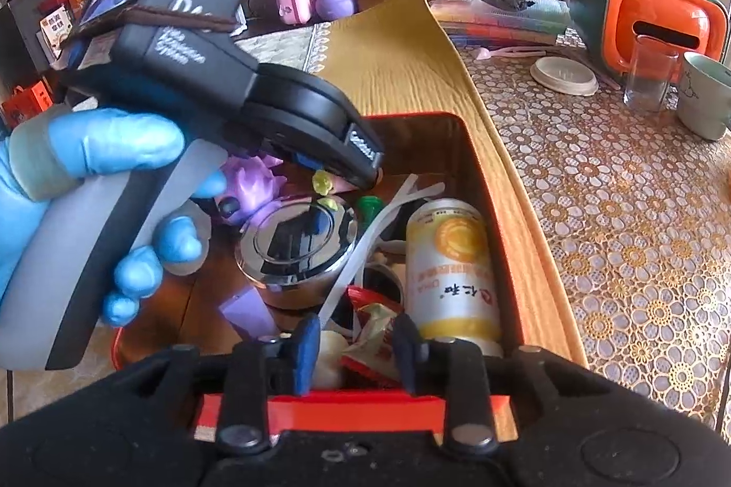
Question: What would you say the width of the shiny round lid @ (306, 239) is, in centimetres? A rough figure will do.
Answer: About 7 cm.

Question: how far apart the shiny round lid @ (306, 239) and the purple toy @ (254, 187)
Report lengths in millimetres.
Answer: roughly 55 mm

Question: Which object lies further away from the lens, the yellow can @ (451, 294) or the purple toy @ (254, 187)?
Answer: My answer is the purple toy.

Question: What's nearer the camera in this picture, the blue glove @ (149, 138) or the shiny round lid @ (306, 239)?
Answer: Closer: the blue glove

